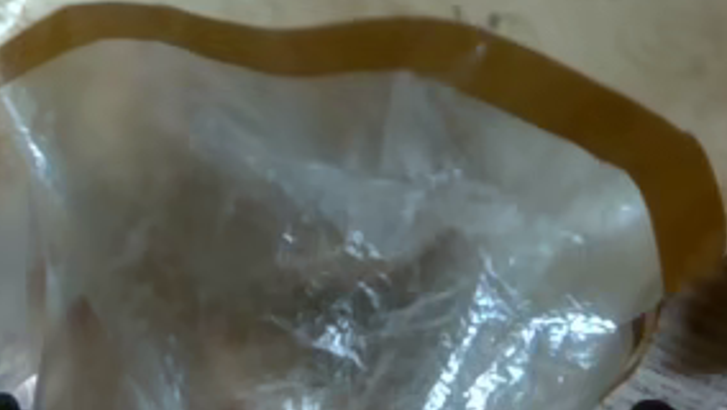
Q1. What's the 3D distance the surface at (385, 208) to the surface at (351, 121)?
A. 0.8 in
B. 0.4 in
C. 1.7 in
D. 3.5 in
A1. B

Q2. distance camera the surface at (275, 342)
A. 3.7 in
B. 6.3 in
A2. A

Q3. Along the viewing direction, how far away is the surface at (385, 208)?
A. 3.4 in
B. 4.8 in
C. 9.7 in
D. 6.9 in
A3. A

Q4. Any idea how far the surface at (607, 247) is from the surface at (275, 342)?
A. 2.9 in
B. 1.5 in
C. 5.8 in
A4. B

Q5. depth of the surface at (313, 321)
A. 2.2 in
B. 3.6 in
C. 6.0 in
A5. B

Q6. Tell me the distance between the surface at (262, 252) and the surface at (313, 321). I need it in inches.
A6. 0.4 in.

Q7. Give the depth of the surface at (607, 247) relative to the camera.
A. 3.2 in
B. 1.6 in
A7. A

